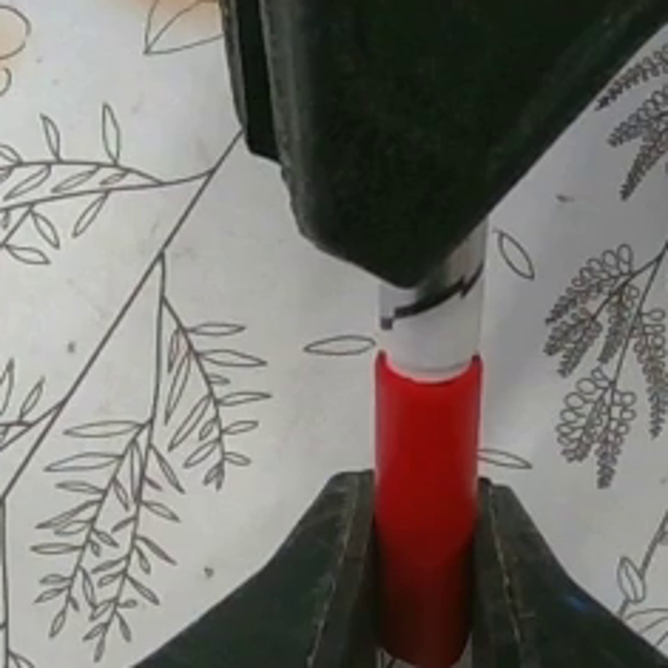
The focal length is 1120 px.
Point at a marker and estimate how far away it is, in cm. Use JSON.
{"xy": [424, 504], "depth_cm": 11.9}
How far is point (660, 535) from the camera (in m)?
0.154
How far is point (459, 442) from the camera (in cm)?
11.6
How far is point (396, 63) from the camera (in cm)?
7.9
